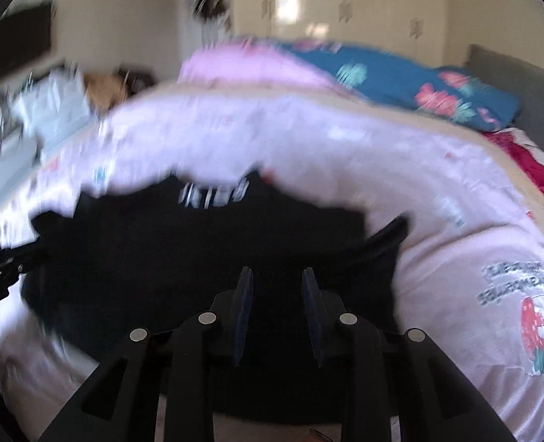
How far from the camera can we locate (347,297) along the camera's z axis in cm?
17.6

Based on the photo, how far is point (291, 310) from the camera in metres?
0.170

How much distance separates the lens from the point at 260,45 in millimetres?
937

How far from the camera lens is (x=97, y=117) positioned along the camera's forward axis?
3.847ft

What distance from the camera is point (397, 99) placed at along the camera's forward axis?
0.704 meters

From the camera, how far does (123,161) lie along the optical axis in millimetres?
375

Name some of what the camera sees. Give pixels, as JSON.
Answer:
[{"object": "grey headboard", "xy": [522, 84]}]

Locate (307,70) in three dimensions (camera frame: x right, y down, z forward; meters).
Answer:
(0.149, -0.650, 0.833)

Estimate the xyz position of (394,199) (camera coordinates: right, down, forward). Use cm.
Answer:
(17.4, -3.0, 29.4)

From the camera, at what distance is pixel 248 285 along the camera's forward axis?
0.104 meters

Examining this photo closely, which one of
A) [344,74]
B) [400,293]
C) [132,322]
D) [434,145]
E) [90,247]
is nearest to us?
[132,322]

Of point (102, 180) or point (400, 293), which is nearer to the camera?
point (400, 293)

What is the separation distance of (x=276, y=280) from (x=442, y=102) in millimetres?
973

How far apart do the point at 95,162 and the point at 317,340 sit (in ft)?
1.810

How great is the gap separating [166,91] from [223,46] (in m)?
0.415

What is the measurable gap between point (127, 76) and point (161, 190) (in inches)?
83.12

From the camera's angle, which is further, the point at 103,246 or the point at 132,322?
the point at 103,246

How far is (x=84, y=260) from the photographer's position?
0.658 feet
